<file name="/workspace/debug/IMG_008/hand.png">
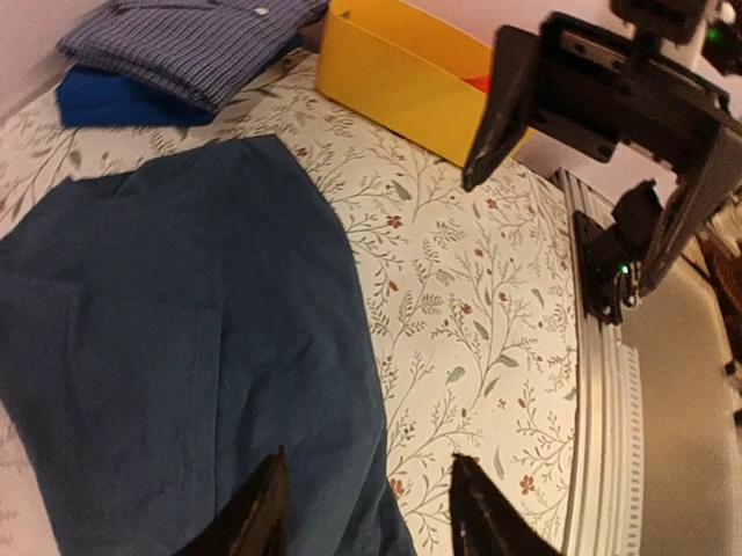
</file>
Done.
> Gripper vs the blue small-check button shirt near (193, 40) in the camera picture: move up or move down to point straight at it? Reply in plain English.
Go up to aim at the blue small-check button shirt near (193, 40).
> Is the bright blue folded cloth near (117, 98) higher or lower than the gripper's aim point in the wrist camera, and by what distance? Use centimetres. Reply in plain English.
Around 10.9 centimeters up, I think.
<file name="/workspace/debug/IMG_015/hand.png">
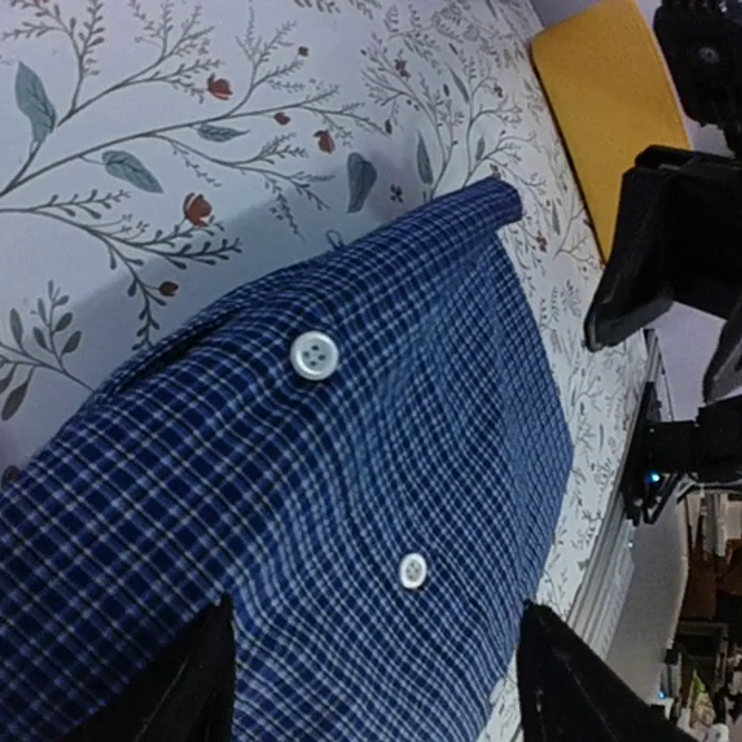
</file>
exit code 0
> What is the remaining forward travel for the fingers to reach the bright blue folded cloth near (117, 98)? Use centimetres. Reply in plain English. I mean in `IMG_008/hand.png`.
30.0 centimeters ahead.
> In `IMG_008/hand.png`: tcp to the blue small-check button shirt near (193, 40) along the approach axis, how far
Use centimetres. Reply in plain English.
About 33.6 centimeters along the axis.
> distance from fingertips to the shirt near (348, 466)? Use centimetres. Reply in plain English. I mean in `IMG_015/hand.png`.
About 5.8 centimeters from the shirt near (348, 466).
